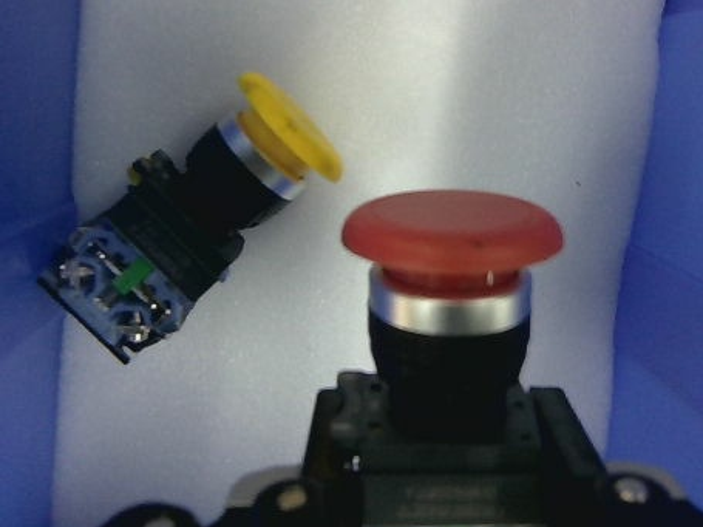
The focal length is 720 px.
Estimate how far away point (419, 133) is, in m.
0.221
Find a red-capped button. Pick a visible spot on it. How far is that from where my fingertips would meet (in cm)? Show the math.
Where the fingertips would meet: pixel (439, 430), depth ≈ 16.0 cm
Red-capped button: pixel (464, 234), depth ≈ 12.8 cm
Forward = object depth − fingertip depth = 12.8 − 16.0 = -3.2 cm
Right of the fingertips ≈ 0.2 cm
Down from the fingertips ≈ -4.6 cm
Straight-line distance = √(forward² + right² + down²) = √((-3.2)² + 0.2² + (-4.6)²) = 5.6 cm
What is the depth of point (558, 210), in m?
0.228
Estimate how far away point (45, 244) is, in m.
0.190
